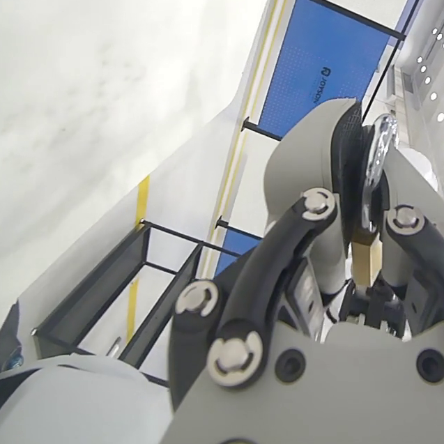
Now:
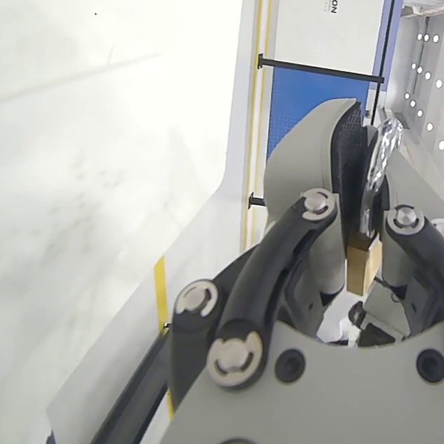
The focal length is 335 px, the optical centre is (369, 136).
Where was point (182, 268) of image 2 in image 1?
[166, 173]
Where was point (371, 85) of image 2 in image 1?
[391, 40]
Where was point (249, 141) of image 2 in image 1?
[256, 66]
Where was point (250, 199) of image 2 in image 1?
[244, 123]
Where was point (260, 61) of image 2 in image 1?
out of view
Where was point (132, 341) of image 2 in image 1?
[107, 229]
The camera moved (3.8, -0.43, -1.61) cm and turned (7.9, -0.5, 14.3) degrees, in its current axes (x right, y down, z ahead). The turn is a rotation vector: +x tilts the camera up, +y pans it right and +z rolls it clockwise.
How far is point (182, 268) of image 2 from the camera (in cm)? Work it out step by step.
In image 1: (166, 173)
Lens distortion: too large to triangulate
Depth by eye ≈ 222.7 cm
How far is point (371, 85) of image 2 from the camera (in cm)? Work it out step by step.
In image 1: (391, 40)
Lens distortion: small
With the camera's turn undone = (391, 40) rotated by (-7.9, 0.5, -14.3) degrees = (375, 85)
Disparity in x = 375 - 371 = 4 px, too small to triangulate
Depth by eye ≈ 331.4 cm
